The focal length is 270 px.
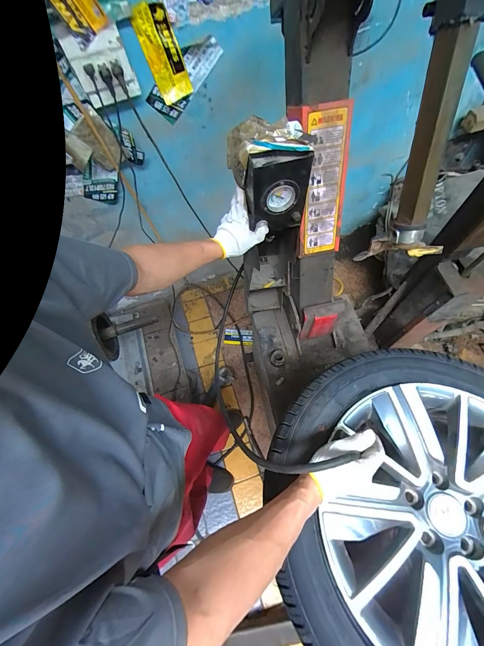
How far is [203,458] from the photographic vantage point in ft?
2.399

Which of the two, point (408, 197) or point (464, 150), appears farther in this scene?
point (464, 150)

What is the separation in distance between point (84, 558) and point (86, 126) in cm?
97.4

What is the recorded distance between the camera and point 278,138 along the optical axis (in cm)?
45.2

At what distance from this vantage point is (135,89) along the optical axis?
0.721m

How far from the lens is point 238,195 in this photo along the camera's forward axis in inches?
23.50

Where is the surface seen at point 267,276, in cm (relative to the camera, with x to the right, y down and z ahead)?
(8.2, -15.0, 86.5)

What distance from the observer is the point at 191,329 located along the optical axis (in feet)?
5.148

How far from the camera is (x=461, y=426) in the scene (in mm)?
526

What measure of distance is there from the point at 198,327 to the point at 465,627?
1.377m

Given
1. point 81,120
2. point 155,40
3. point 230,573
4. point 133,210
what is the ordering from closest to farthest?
point 230,573 → point 155,40 → point 81,120 → point 133,210

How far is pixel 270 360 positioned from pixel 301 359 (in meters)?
0.118

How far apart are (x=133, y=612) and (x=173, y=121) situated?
3.600ft

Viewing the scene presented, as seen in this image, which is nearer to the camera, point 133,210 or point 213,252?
point 213,252

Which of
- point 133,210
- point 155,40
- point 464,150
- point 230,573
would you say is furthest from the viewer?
point 464,150

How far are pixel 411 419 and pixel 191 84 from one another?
1.016m

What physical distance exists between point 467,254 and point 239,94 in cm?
82.8

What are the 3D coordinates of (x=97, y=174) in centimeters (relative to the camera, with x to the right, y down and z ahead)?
(-47.8, -49.0, 89.3)

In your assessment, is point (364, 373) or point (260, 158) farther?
point (364, 373)

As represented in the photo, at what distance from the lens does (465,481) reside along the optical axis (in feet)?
1.621

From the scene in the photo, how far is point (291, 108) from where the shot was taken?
0.564 metres

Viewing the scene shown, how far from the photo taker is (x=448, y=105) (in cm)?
29.5

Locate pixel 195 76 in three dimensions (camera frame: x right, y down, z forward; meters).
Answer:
(-0.127, -0.682, 0.746)
